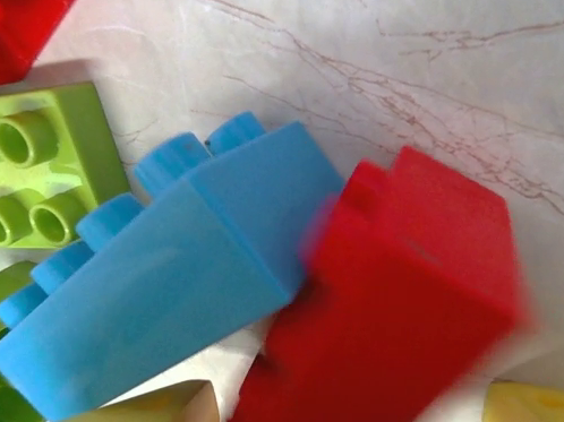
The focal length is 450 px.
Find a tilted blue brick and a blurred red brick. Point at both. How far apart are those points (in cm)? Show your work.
Tilted blue brick: at (160, 289), depth ≈ 5.8 cm
Blurred red brick: at (398, 300), depth ≈ 4.9 cm
Difference in the image plane ≈ 3.0 cm
Depth difference = 5.8 - 4.9 = 0.9 cm
Straight-line distance = √(difference in the image plane² + depth difference²) = √(3.0² + 0.9²) = 3.1 cm
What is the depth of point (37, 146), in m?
0.078
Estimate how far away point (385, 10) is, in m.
0.065
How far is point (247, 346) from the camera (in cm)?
10.4
